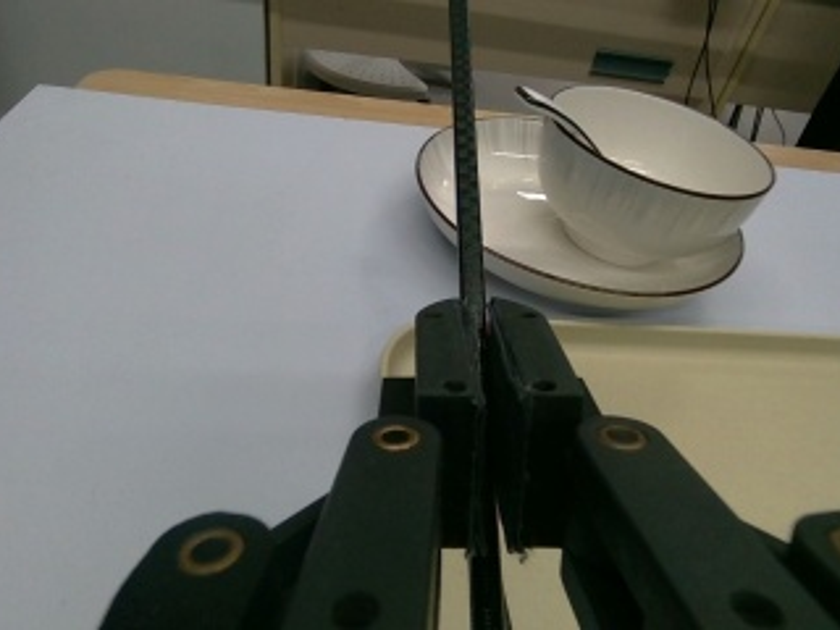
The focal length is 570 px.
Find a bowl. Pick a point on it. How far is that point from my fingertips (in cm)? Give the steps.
Where the fingertips would meet: pixel (466, 353), depth ≈ 11.4 cm
Bowl: pixel (654, 198), depth ≈ 24.7 cm
Ahead = object depth - fingertip depth = 24.7 - 11.4 = 13.3 cm
Right of the fingertips ≈ 9.3 cm
Down from the fingertips ≈ -5.8 cm
Straight-line distance = √(ahead² + right² + down²) = √(13.3² + 9.3² + (-5.8)²) = 17.2 cm
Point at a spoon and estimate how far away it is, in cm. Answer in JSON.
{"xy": [534, 98], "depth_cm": 24.1}
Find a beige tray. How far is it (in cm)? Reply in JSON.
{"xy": [817, 423], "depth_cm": 24.7}
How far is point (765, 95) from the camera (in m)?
1.474
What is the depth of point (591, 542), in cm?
7.1
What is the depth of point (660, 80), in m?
1.446
